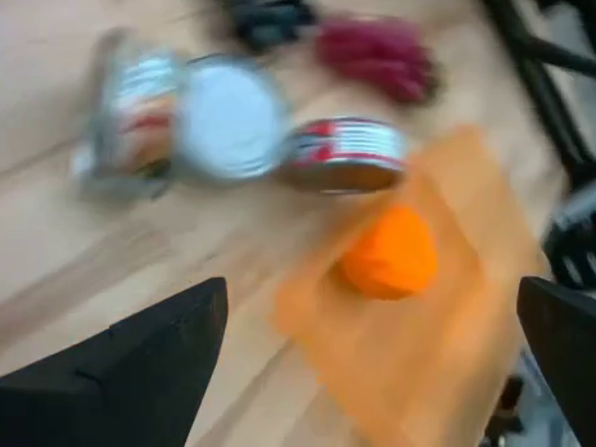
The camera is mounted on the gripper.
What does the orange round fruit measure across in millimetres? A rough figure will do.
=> 76
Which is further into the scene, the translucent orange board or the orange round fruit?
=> translucent orange board
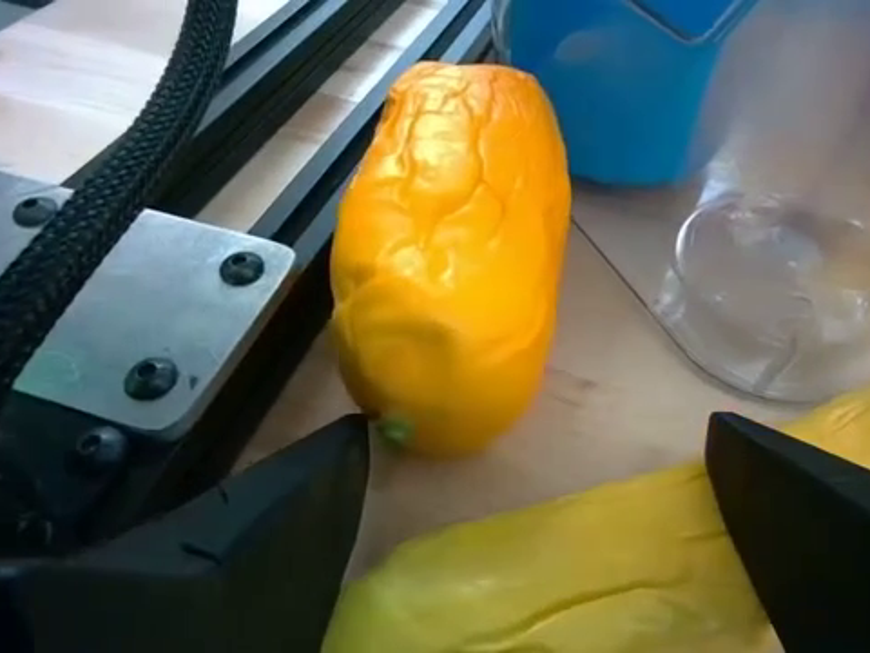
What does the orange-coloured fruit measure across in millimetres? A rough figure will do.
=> 45
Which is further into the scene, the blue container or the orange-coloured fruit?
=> blue container
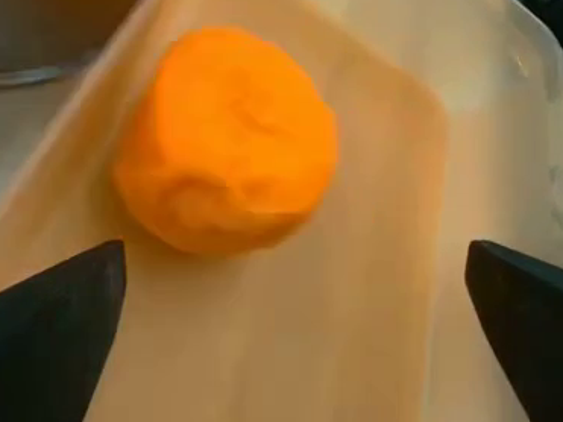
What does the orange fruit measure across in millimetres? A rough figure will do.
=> 61
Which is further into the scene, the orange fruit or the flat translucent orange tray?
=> flat translucent orange tray
